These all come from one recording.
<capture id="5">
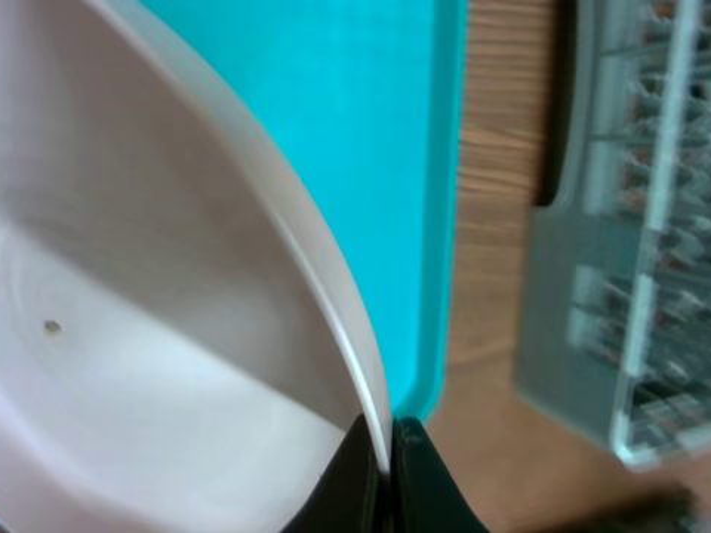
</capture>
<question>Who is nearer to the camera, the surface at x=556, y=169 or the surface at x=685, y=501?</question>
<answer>The surface at x=556, y=169</answer>
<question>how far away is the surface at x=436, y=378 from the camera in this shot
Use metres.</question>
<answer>Around 0.351 m</answer>
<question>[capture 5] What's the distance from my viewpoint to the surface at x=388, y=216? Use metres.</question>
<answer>Around 0.318 m</answer>
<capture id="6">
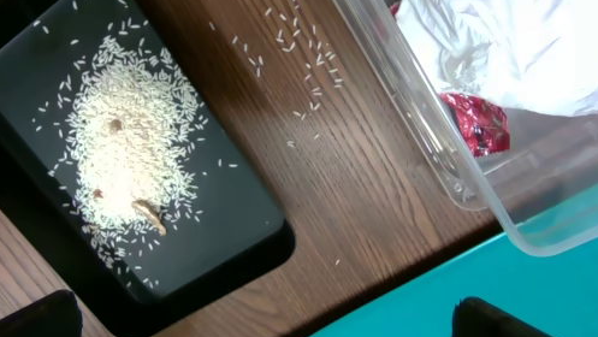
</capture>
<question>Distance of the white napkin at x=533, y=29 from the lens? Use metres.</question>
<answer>Around 0.249 m</answer>
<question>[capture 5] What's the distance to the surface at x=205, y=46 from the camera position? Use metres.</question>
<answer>Around 0.264 m</answer>
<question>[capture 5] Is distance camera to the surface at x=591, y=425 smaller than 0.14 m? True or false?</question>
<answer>False</answer>
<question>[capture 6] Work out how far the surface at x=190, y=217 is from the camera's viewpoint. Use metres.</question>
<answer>Around 0.332 m</answer>
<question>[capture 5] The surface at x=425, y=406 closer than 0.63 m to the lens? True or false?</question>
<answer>True</answer>
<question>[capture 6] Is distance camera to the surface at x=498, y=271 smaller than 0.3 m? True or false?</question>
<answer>False</answer>
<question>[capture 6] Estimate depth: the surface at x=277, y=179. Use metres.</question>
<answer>Around 0.327 m</answer>
